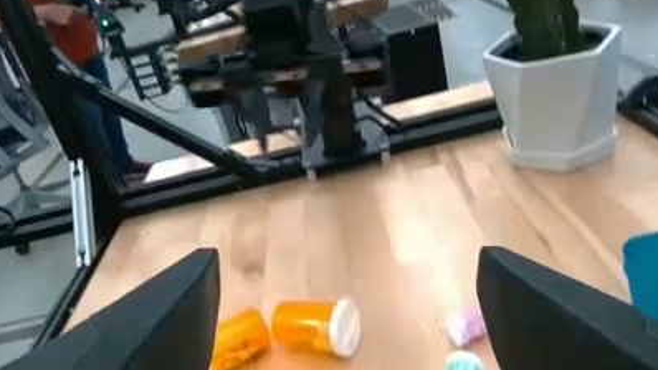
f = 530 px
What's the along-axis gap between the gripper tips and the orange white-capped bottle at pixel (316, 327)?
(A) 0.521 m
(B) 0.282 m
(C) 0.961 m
B
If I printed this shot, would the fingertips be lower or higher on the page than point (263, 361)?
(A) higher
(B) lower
A
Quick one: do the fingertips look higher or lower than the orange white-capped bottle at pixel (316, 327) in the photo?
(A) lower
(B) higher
B
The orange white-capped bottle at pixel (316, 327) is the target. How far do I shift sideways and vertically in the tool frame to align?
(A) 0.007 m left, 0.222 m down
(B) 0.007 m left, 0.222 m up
A
